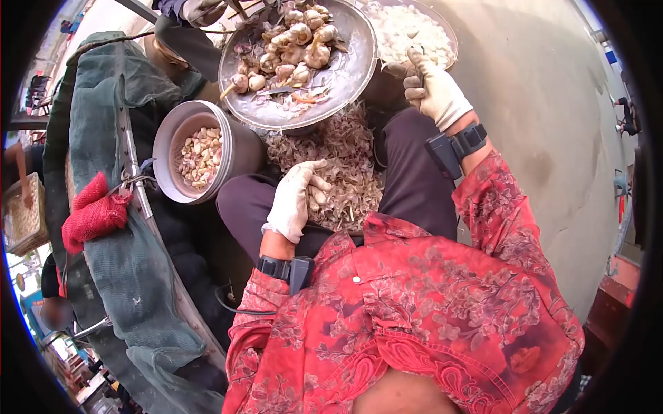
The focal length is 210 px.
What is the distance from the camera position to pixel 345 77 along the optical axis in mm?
431

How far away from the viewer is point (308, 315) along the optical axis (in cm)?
24.1

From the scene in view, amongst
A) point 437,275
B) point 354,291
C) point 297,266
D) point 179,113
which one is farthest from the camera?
point 179,113

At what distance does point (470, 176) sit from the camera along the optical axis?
0.256 metres

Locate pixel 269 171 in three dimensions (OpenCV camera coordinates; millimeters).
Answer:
(-225, -104, 829)

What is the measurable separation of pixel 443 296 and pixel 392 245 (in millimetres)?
115

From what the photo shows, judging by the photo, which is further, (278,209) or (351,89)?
(351,89)

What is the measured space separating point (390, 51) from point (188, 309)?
833 mm

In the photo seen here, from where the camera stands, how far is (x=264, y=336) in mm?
246

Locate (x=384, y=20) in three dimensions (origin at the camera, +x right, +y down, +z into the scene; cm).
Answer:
(16.5, -50.4, 42.9)

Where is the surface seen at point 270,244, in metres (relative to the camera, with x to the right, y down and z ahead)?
(-0.090, 0.077, 0.331)

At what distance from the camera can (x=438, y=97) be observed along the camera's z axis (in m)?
0.247

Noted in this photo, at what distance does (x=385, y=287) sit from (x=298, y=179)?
21.7 cm

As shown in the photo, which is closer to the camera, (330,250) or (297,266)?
(297,266)

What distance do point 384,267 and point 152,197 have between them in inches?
23.48

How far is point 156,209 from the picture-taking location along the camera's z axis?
45.7 centimetres

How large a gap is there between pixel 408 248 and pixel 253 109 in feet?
1.510

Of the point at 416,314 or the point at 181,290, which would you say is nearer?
the point at 416,314

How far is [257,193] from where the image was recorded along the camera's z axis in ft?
1.379

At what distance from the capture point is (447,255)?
0.788 ft

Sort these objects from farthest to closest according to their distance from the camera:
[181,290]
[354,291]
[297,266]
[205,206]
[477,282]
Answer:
[205,206] → [181,290] → [297,266] → [354,291] → [477,282]

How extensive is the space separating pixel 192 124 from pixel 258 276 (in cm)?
56.3

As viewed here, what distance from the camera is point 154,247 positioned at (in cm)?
36.0
